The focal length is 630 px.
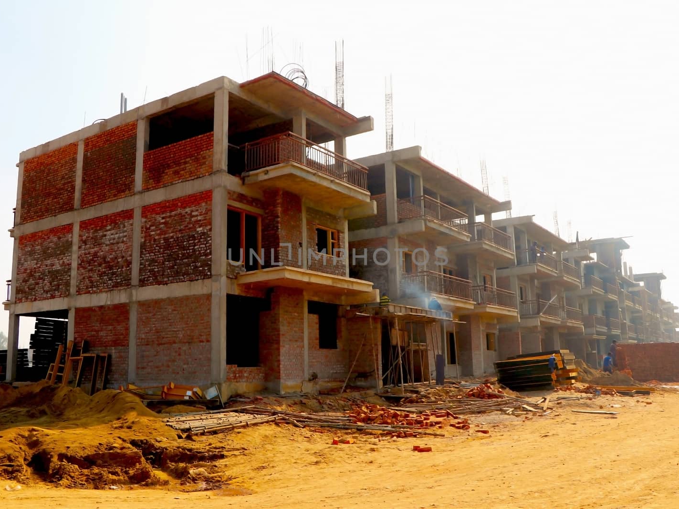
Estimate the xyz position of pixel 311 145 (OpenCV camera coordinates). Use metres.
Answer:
(-0.85, -3.32, 19.12)

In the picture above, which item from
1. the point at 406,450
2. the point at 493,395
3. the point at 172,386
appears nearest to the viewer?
the point at 406,450

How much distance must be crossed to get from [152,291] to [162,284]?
1.56ft

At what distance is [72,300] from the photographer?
66.7 feet

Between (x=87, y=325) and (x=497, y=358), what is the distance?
2181 cm

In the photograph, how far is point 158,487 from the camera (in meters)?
9.38

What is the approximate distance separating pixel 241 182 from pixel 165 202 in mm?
2415

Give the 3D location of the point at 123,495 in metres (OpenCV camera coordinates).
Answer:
(-2.92, 3.26, 8.49)

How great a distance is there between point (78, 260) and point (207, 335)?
6503mm

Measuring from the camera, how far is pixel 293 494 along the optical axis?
8247 millimetres

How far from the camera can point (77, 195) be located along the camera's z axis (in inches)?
828

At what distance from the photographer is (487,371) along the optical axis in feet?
104

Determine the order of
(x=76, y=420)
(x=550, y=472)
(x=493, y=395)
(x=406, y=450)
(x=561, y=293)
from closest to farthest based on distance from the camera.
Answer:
1. (x=550, y=472)
2. (x=406, y=450)
3. (x=76, y=420)
4. (x=493, y=395)
5. (x=561, y=293)

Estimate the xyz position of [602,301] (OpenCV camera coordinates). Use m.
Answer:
(22.71, 4.07, 54.49)

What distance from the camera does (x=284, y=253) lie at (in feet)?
61.0

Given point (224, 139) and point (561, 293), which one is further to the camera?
point (561, 293)

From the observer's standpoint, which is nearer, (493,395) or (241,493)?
(241,493)

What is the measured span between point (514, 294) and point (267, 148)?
1975 cm

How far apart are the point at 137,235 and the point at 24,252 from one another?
6196 millimetres

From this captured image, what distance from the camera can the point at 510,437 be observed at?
13.0 m

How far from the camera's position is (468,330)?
30281 mm

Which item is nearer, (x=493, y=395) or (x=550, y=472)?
(x=550, y=472)

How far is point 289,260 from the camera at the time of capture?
18.7 metres
